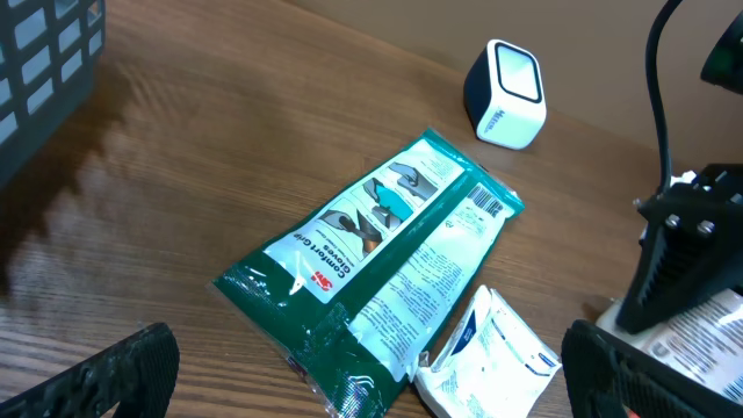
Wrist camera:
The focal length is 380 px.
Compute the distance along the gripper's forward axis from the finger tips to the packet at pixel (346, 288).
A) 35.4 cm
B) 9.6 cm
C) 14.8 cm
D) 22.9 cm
C) 14.8 cm
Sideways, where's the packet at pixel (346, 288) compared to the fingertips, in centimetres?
Left by 1.8 cm
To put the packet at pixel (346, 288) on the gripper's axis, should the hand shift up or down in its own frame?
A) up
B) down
B) down
